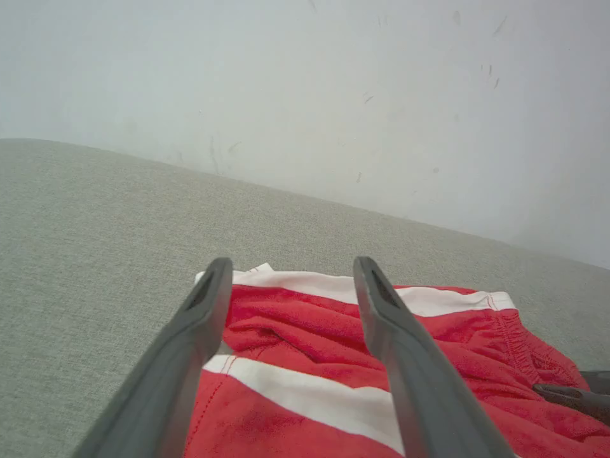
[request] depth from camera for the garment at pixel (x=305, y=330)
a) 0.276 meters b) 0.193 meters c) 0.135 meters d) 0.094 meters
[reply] b
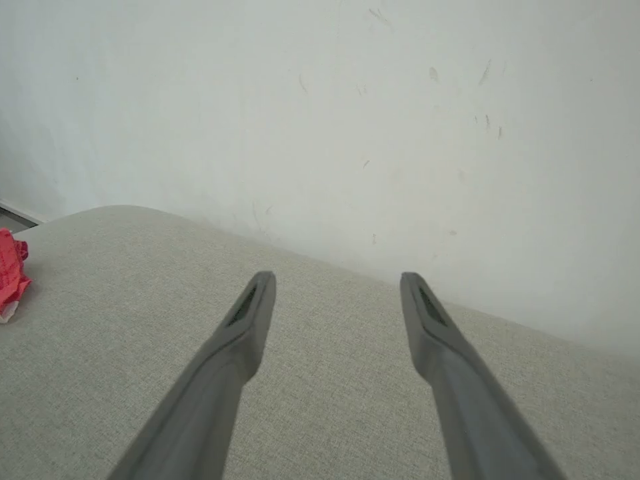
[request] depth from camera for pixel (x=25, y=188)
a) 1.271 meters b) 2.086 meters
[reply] a
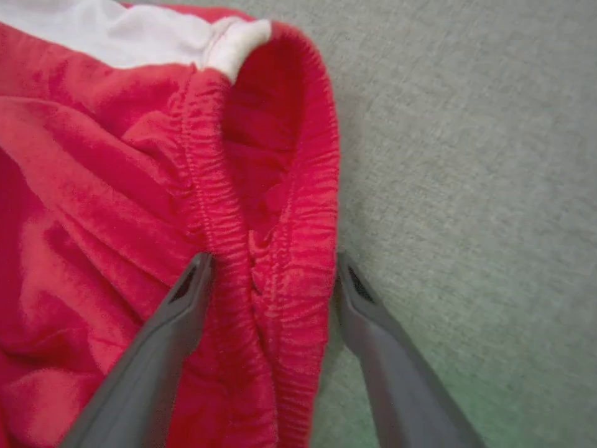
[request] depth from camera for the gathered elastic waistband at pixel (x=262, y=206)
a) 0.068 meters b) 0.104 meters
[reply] b
